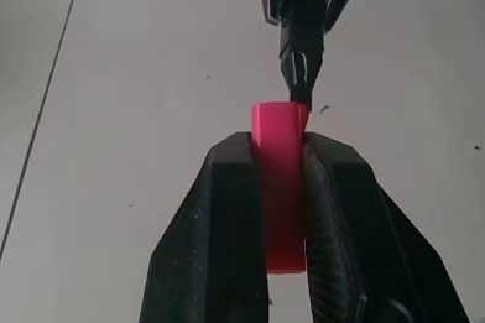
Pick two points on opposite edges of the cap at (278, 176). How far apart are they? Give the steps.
Real size ≈ 3.2 cm
Opposite edges: (277, 273), (279, 102)
Apparent size = √((279 − 277)² + (273 − 102)²) = 171 px
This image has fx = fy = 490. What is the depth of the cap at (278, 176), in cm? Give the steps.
Distance from the camera = focal length × real size ÷ apparent size = 490 × 3.2 ÷ 171 = 9.2 cm
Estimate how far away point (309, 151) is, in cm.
8.7
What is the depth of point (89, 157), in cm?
23.9
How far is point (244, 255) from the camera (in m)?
0.064
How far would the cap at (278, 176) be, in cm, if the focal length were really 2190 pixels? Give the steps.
Distance from the camera = focal length × real size ÷ apparent size = 2190 × 3.2 ÷ 171 = 41.0 cm
